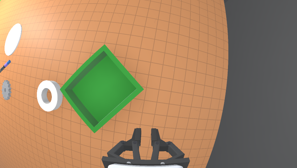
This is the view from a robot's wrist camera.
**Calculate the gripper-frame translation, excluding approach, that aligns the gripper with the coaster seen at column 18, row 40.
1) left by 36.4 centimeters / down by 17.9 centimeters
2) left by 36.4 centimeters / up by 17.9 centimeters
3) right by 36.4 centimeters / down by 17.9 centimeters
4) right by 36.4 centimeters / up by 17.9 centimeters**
2

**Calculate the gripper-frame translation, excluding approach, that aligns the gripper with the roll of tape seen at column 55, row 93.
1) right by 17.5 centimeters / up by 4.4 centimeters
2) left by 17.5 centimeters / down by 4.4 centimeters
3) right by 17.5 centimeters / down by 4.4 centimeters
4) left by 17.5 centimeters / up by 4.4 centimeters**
4

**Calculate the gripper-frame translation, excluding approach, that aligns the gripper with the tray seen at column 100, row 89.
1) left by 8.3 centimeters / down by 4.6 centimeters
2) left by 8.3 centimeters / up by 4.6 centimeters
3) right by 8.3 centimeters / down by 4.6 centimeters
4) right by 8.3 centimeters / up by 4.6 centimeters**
2

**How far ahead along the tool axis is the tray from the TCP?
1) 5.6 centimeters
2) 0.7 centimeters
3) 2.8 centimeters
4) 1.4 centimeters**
1

